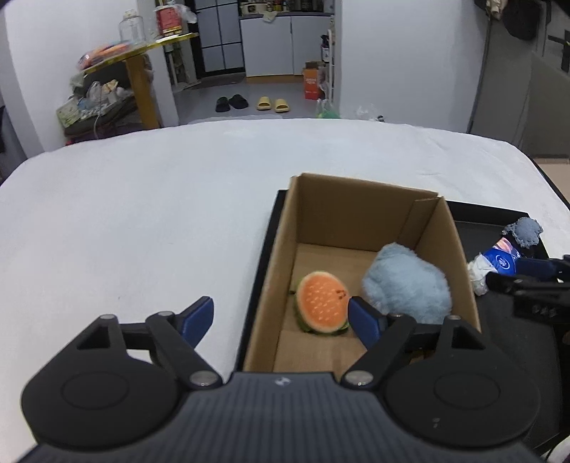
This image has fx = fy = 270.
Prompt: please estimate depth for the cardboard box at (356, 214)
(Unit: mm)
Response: 270 millimetres

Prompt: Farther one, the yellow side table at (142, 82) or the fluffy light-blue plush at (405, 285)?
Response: the yellow side table

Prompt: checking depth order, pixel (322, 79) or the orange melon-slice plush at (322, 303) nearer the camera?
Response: the orange melon-slice plush at (322, 303)

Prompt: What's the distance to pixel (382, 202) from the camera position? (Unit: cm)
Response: 25.3 centimetres

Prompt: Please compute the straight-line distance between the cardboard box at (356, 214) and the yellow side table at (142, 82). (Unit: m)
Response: 1.109 metres

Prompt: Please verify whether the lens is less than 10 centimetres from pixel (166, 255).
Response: no

